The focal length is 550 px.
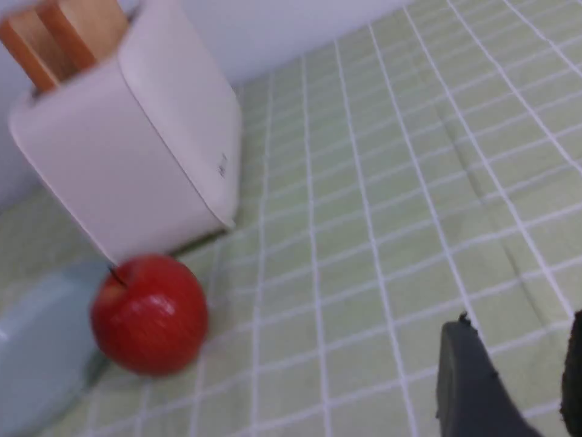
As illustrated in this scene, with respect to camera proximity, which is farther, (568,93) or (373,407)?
(568,93)

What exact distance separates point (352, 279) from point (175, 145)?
17.6 centimetres

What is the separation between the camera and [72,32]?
416 mm

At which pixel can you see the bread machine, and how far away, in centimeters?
(130, 145), 43.4 centimeters

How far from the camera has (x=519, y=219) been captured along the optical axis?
1.129 feet

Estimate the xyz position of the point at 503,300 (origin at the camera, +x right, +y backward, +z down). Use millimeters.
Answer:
(119, -305, 46)

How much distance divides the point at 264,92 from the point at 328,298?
0.423 meters

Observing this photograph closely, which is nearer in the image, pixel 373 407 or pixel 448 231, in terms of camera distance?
pixel 373 407

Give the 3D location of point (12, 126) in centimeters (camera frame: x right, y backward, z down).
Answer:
(-21.6, -43.6, -7.1)

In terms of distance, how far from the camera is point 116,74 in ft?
1.342

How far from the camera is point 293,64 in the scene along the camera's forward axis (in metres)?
0.762

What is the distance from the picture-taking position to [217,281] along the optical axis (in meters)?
0.458

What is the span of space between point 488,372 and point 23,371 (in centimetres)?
51.4

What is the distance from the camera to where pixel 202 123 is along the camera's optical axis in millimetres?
486

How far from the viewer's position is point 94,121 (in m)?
0.424

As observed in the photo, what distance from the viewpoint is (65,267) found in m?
0.631

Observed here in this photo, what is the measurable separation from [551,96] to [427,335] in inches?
9.07

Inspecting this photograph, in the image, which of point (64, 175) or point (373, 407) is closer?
point (373, 407)
